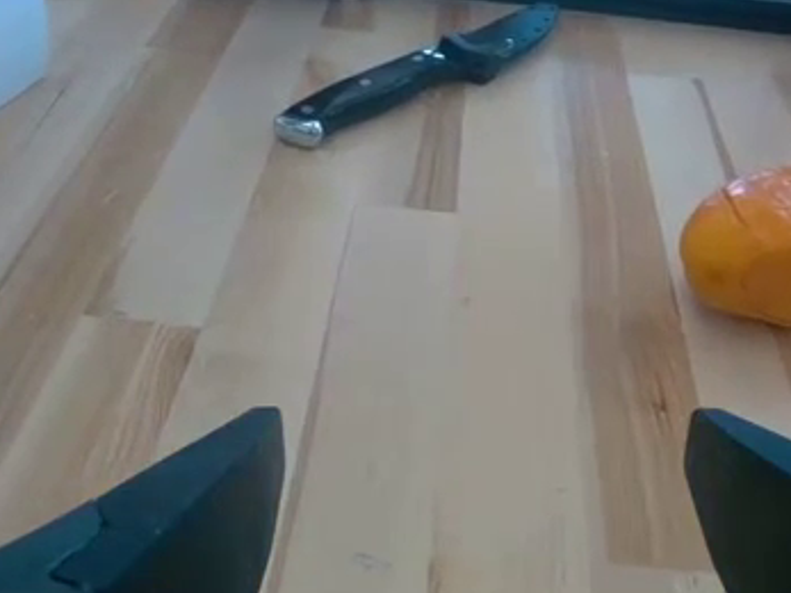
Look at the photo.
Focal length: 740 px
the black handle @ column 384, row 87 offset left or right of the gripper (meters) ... 0.035 left
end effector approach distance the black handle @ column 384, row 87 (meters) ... 0.286
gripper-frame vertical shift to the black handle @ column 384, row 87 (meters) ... 0.035 up
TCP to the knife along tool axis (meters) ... 0.317
